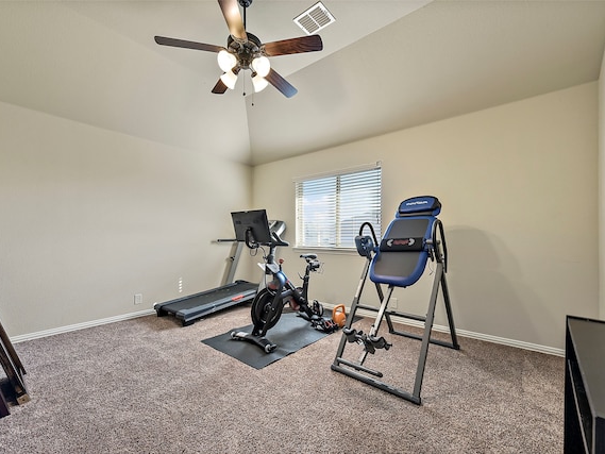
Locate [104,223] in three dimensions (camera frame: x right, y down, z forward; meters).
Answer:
(-2.67, -0.04, 3.60)

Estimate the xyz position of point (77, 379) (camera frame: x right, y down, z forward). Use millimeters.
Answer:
(-1889, 1272, 2234)

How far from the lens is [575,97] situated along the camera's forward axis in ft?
8.49

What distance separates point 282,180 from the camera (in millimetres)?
5020

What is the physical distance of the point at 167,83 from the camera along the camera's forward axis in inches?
134

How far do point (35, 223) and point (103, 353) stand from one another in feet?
5.72

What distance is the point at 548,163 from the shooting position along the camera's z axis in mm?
2708

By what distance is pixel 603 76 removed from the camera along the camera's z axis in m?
2.34

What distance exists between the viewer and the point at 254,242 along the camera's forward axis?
3.24 m

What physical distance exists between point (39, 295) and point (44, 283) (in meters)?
0.13

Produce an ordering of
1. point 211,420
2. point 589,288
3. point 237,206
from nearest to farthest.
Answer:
point 211,420 < point 589,288 < point 237,206

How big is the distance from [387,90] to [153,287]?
421 centimetres

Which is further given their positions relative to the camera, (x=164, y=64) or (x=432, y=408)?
(x=164, y=64)

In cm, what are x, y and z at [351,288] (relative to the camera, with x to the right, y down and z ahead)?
(73, 93, 406)

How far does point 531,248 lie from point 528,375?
1228mm

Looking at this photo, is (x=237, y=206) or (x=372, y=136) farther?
(x=237, y=206)

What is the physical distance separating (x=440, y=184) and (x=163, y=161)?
398cm

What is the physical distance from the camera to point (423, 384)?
7.15 feet

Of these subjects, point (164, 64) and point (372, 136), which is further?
point (372, 136)

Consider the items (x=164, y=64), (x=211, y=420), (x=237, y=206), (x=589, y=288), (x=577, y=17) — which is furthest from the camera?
(x=237, y=206)

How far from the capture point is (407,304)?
11.6 ft

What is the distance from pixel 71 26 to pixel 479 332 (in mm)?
5250

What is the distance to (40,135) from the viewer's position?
3.11 m
